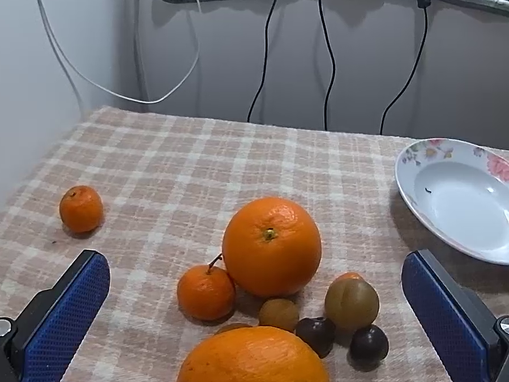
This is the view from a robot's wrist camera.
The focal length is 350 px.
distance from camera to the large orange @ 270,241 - 19.0 centimeters
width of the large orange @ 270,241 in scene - 5.9 centimeters
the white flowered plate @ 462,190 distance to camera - 32.0 centimeters
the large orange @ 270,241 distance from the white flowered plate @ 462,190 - 24.6 centimeters
